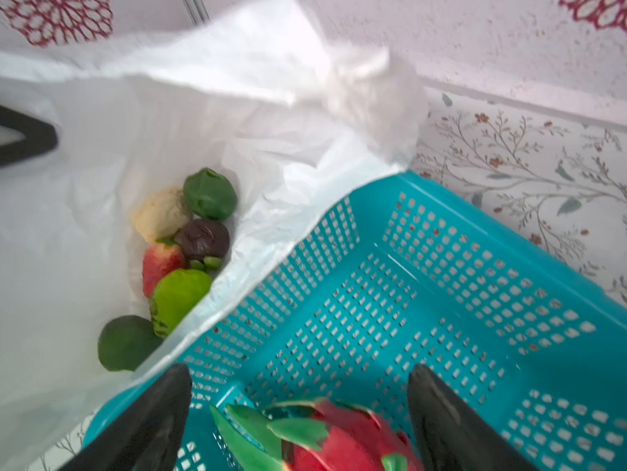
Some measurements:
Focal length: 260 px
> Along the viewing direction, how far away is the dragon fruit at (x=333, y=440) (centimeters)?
Around 19.1 centimeters.
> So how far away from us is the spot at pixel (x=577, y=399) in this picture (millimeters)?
Around 228 millimeters.
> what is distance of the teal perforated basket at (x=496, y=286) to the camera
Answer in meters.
Around 0.241 meters.
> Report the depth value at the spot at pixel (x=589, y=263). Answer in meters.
Around 0.301 meters.
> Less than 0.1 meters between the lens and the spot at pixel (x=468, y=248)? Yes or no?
No.
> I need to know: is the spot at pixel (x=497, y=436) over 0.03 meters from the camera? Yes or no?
Yes.
